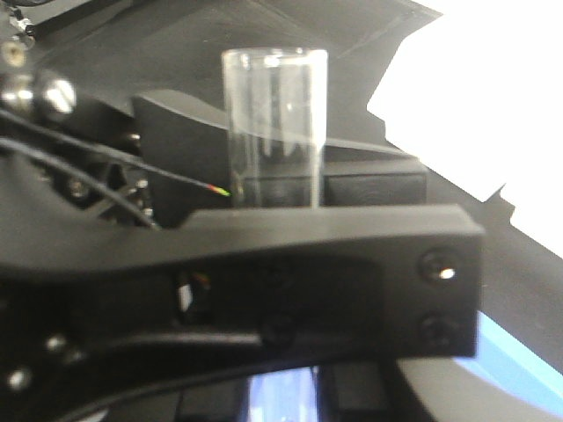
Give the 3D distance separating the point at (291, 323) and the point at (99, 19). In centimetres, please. 83.7 cm
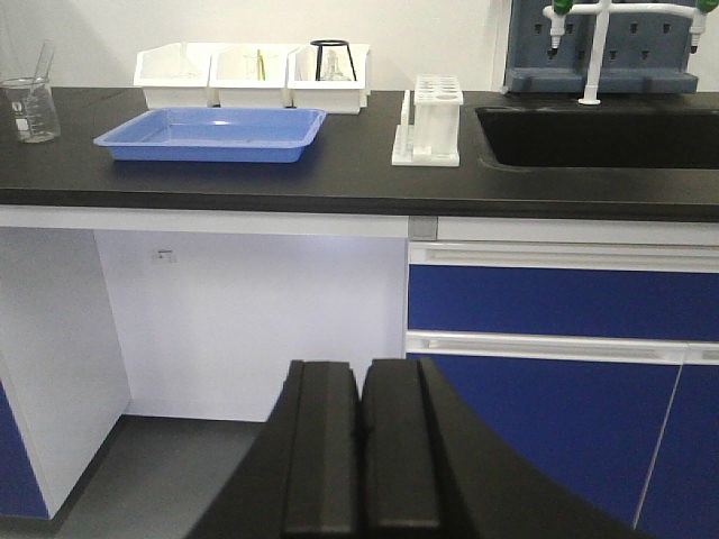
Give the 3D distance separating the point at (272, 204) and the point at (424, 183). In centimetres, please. 20.7 cm
